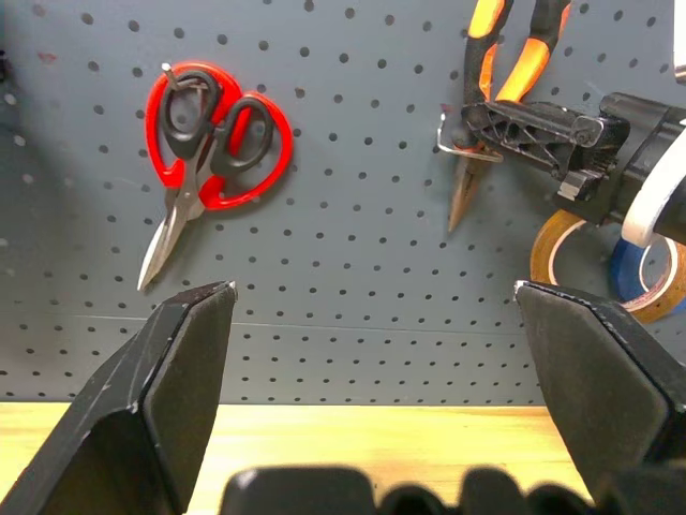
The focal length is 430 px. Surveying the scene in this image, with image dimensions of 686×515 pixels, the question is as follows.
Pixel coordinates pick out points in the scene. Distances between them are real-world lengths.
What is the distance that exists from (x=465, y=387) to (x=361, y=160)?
10.00 inches

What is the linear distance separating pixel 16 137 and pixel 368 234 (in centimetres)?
23.6

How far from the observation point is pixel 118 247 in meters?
0.299

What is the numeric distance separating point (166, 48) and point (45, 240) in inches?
6.30

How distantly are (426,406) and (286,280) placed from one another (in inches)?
7.87

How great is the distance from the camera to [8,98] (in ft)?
0.810

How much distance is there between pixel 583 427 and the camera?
0.257 ft

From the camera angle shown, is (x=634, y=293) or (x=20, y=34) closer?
(x=20, y=34)

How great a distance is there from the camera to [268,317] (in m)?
0.348

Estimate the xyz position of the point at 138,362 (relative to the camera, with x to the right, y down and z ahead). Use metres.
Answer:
(-0.033, 0.016, 0.067)

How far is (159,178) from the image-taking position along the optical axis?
0.277m

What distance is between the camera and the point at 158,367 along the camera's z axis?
0.217 feet

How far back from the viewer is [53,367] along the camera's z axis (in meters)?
0.351

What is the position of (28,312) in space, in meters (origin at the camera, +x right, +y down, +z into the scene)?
(-0.244, 0.041, 0.322)

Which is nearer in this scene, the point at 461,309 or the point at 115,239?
the point at 115,239

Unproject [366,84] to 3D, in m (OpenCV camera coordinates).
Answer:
(0.014, -0.111, 0.266)

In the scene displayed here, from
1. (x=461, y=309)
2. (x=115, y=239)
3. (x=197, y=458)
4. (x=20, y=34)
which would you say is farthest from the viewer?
(x=461, y=309)

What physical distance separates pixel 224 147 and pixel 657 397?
248 millimetres

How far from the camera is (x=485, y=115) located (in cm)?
24.5

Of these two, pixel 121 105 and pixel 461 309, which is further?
pixel 461 309

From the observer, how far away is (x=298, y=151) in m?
0.281

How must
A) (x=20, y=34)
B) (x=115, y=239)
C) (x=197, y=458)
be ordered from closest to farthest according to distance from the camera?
(x=197, y=458) < (x=20, y=34) < (x=115, y=239)

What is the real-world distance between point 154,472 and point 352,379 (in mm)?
341
